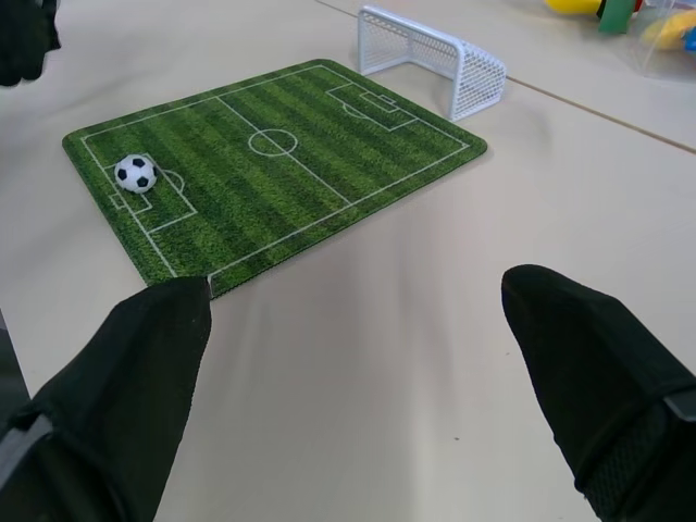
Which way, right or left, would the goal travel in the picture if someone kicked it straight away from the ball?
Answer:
right
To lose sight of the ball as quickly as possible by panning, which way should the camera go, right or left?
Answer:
right
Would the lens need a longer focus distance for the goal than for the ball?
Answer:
yes
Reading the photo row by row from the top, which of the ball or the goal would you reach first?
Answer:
the goal
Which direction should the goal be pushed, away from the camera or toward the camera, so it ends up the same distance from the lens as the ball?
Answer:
toward the camera
